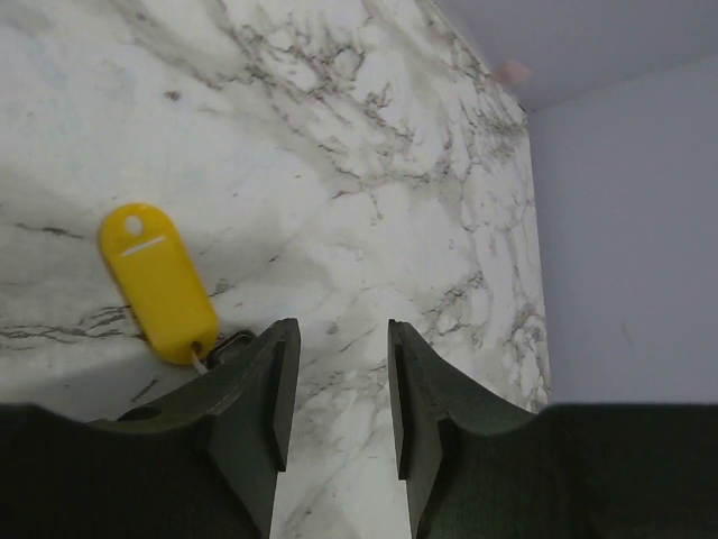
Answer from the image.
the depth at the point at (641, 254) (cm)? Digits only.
44.4
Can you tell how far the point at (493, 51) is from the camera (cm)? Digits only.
38.5
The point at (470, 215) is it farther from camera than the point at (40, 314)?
yep
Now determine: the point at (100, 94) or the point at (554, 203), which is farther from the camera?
point at (554, 203)
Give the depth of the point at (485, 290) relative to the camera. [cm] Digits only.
33.3
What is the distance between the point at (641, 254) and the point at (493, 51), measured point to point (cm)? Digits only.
25.1
